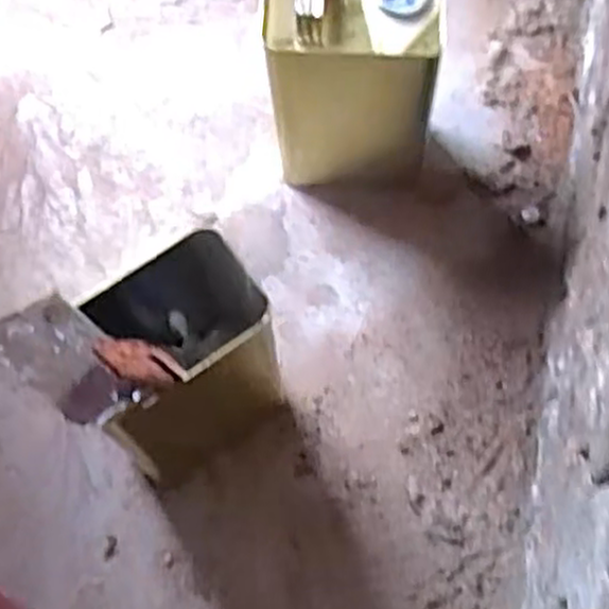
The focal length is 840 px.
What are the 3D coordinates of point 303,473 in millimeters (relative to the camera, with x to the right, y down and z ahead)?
(0, 177, 865)

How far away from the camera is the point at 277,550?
0.837 m

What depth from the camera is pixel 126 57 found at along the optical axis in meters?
1.041

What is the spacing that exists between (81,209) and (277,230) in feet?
0.724

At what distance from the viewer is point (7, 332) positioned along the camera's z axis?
559 mm

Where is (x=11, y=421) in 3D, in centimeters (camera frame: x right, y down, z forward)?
(-30.4, 12.4, 89.4)

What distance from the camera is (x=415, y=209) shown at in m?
0.968

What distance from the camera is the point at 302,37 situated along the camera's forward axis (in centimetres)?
75.4

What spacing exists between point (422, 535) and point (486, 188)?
1.340 feet

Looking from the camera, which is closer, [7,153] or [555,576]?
[555,576]

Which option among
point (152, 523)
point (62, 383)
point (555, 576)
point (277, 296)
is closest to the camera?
point (62, 383)

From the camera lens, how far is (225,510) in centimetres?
85.0

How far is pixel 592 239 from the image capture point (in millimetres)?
795

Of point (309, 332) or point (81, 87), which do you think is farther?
point (81, 87)

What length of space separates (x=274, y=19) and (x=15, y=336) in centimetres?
37.0

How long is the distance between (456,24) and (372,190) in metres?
0.234

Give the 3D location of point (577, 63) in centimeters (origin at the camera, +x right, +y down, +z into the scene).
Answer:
(32.8, -28.8, 100.4)

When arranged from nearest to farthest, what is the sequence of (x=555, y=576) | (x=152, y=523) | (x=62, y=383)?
1. (x=62, y=383)
2. (x=555, y=576)
3. (x=152, y=523)

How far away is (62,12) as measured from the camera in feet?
3.570

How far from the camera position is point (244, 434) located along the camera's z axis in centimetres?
86.6

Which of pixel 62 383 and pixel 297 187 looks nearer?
pixel 62 383

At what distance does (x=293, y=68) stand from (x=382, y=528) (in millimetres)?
455

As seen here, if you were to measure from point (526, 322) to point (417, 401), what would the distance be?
14.9 cm
